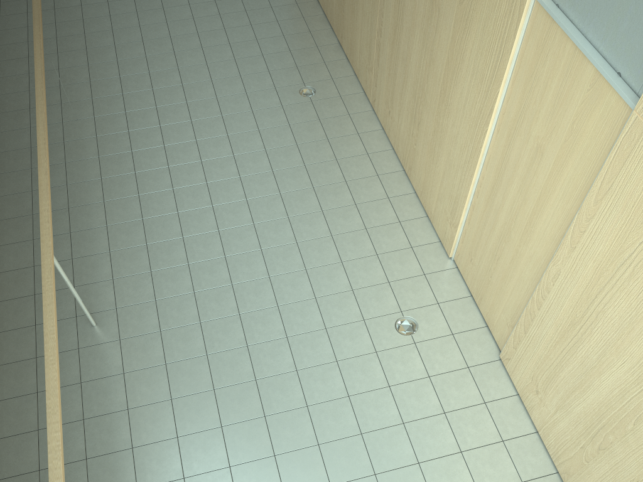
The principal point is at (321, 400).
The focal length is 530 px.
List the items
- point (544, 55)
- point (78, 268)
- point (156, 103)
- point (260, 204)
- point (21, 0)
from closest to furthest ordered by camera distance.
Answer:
point (544, 55) < point (78, 268) < point (260, 204) < point (156, 103) < point (21, 0)

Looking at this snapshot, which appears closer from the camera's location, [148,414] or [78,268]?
[148,414]

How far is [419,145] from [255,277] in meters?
1.87

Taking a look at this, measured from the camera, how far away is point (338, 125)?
18.1 ft

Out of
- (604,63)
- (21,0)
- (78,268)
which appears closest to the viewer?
(604,63)

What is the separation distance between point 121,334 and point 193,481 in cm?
142

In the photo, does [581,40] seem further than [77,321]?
No

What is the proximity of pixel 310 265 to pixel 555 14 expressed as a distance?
2.42 meters

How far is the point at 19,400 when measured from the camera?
4.00 metres

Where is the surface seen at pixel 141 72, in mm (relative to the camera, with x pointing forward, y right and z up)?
(5941, -2004, 3656)

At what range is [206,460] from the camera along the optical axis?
3771mm

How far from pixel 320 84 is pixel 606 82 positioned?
4073 mm

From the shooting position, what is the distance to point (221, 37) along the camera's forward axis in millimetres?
6265

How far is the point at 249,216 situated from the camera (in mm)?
4900

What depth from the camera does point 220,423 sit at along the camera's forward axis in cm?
391

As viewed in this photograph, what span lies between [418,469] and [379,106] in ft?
12.7

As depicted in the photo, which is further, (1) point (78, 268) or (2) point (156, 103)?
(2) point (156, 103)

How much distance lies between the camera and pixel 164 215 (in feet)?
16.1

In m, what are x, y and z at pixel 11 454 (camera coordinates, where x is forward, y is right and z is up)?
(3.79, -2.20, -0.38)

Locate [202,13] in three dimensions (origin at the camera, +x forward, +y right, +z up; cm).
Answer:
(651, -145, 473)

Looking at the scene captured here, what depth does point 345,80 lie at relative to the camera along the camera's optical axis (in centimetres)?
588

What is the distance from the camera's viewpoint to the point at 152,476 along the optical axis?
3715mm

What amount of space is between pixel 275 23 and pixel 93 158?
2.96m
